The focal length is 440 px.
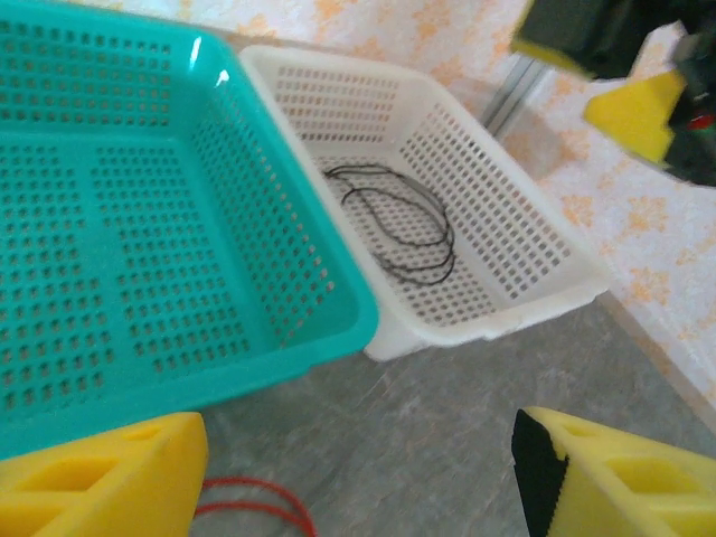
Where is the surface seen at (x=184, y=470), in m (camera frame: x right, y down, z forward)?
(-0.033, 0.039, 0.085)

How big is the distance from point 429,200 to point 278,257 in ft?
0.891

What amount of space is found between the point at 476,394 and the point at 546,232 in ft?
0.598

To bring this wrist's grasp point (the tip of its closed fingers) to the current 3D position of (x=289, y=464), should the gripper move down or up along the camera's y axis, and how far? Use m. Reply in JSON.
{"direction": "down", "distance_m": 0.096}

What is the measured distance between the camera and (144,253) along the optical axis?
35.0 cm

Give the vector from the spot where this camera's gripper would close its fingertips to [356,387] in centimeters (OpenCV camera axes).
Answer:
(0.2, 5.9, 25.7)

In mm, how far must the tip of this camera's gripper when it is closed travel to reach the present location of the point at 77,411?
137

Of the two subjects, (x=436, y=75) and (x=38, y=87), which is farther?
(x=436, y=75)

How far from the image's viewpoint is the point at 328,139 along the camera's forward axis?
0.534m

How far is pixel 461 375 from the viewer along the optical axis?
0.402 m

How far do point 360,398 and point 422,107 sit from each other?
1.239 feet

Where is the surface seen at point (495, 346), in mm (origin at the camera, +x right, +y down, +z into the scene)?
(143, 77, 443)

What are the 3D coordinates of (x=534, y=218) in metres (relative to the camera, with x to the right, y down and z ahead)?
(0.189, -0.053, 0.457)

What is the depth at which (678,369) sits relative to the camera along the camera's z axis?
0.558m

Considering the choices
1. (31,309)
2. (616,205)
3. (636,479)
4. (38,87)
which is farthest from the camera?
(616,205)

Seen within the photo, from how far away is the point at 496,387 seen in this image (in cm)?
40.7

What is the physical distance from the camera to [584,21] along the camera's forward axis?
16.8 cm

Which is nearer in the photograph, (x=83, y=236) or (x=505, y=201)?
(x=83, y=236)

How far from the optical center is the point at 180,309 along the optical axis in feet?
1.097

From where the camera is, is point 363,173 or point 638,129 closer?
point 638,129

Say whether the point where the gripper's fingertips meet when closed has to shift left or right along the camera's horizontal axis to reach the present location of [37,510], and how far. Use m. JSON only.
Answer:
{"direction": "left", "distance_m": 0.044}

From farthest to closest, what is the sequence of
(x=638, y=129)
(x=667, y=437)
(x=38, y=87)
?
(x=667, y=437)
(x=38, y=87)
(x=638, y=129)

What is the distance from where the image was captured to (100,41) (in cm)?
37.1

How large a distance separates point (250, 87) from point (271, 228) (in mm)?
133

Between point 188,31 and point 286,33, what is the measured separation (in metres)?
0.109

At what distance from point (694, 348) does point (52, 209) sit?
0.710 meters

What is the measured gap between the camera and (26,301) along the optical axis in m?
0.292
